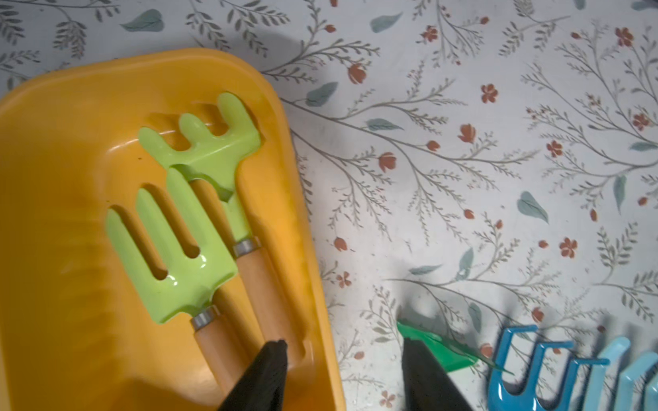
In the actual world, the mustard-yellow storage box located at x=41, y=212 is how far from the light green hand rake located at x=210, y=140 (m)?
0.102
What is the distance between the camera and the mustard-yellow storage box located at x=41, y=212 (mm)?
166
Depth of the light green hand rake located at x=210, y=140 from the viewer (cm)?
19.6
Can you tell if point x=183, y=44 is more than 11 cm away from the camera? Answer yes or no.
yes
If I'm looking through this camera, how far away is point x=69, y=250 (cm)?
17.8
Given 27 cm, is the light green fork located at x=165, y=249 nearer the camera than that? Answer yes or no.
yes
